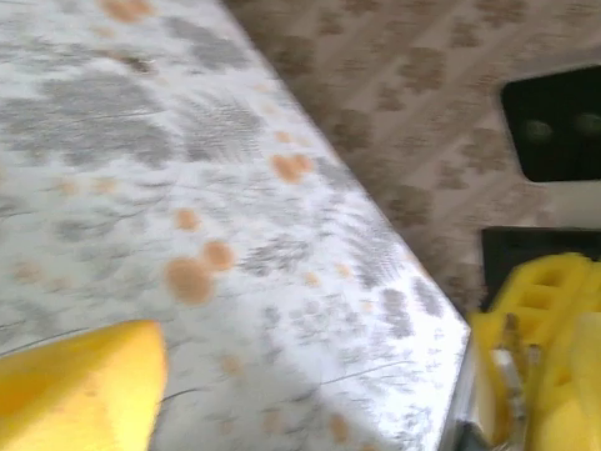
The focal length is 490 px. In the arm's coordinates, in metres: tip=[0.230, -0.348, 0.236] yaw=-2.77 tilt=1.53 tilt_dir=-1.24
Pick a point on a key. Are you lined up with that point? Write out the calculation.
Key: at (506, 369)
Spot straight below the gripper: below the image
Gap right in the image ≈ 0.040 m
Gap up in the image ≈ 0.012 m
Image right, in the arm's axes = (cos(yaw), sin(yaw)) = (cos(-2.77), sin(-2.77)) = (-0.932, -0.363)
Image up, in the arm's axes = (-sin(yaw), cos(yaw)) = (0.363, -0.932)
Move = gap right × image right + gap up × image up = 0.040 × (-0.932, -0.363) + 0.012 × (0.363, -0.932) = (-0.033, -0.026) m
Goal = tip + move = (0.230, -0.348) + (-0.033, -0.026) = (0.197, -0.374) m
Length of the move = √((-0.033)² + (-0.026)²) = 0.042 m
Lined up (within 0.02 m)? 0.042 ≥ 0.02, so no
